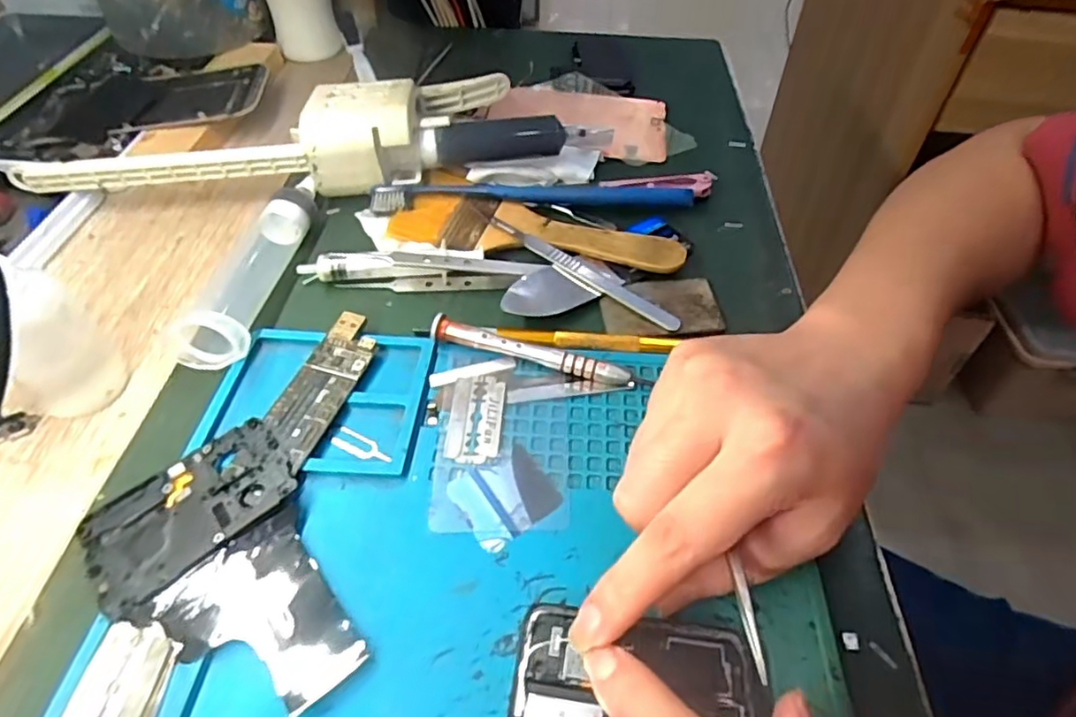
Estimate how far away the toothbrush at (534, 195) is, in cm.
36.2
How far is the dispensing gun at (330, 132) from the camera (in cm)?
36.0
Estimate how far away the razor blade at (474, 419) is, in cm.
26.9
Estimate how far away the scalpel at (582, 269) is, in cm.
33.4
